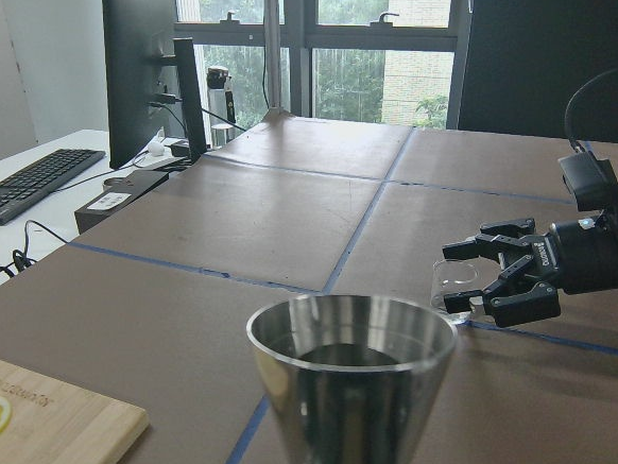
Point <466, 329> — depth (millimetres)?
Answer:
552
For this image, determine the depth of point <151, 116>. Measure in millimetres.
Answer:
1061
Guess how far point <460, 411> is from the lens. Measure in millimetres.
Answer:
449
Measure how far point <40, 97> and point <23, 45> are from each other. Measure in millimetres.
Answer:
215
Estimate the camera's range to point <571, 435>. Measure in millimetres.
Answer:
425
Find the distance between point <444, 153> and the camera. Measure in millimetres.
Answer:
1093
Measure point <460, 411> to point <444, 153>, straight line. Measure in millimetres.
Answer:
745
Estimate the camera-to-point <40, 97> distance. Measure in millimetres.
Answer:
2116
